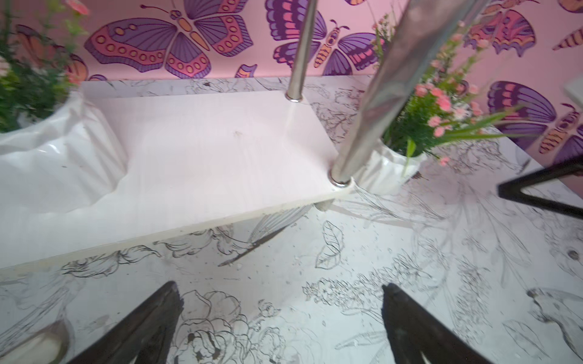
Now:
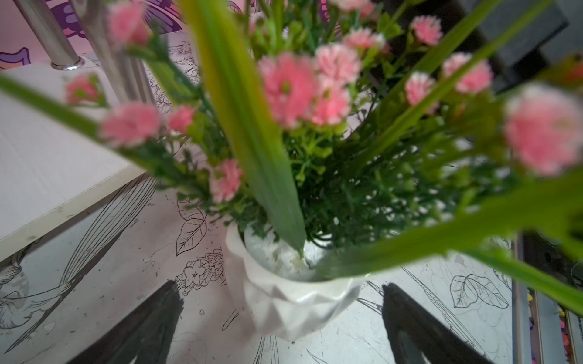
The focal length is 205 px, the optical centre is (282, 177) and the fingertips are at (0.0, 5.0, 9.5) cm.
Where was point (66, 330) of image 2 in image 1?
[246, 274]
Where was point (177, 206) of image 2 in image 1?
[323, 228]
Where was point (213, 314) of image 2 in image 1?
[331, 331]
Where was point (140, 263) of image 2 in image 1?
[292, 257]
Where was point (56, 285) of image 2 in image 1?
[246, 240]
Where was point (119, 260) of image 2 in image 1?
[280, 247]
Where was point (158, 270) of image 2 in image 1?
[302, 270]
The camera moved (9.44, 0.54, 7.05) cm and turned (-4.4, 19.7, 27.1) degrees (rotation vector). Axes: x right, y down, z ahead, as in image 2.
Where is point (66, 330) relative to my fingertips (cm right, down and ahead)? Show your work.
Same point in image 1: (246, 274)
Lens distortion: small
Without the rotation = (246, 274) rotated by (4.4, -19.7, -27.1) degrees = (221, 286)
Shift in x = 221 - 66 = 155 px
Pixels from centre = 221 - 282 = -61 px
Depth = (focal length × move right - pixels from centre × move ahead) / shift = (205 × 9.44 - (-61) × 7.05) / 155 = (1935.2 - (-430.05)) / 155 = 2365.25 / 155 = 15.3 cm
Right of the camera ≈ -16.2 cm
Down from the camera ≈ 10.8 cm
From the fingertips = (right, down, depth) - fingertips = (-16.2, 10.8, 15.3) - (0.0, 5.0, 9.5) = (-16.2, 5.8, 5.8) cm
Would closing now pinch that exact spot? no
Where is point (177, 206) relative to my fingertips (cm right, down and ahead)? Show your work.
Same point in image 1: (323, 228)
Lens distortion: small
Without the rotation = (323, 228) rotated by (4.4, -19.7, -27.1) degrees = (269, 204)
Shift in x = 269 - 177 = 92 px
Pixels from centre = 269 - 282 = -13 px
Depth = (focal length × move right - pixels from centre × move ahead) / shift = (205 × 9.44 - (-13) × 7.05) / 92 = (1935.2 - (-91.65)) / 92 = 2026.85 / 92 = 22.0 cm
Right of the camera ≈ -11.2 cm
Down from the camera ≈ 2.9 cm
From the fingertips = (right, down, depth) - fingertips = (-11.2, 2.9, 22.0) - (0.0, 5.0, 9.5) = (-11.2, -2.1, 12.5) cm
Would closing now pinch that exact spot? no
